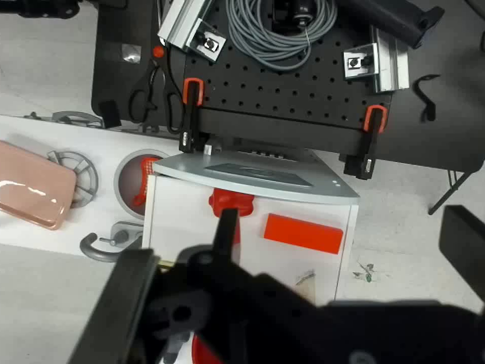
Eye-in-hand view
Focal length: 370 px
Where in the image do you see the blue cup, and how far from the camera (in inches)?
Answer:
I can't see the blue cup here.
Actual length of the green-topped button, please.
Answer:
This image doesn't seem to have a green-topped button in it.
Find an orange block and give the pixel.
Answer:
(304, 233)
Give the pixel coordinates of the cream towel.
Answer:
No cream towel in view, so I can't say.
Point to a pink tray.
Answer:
(23, 185)
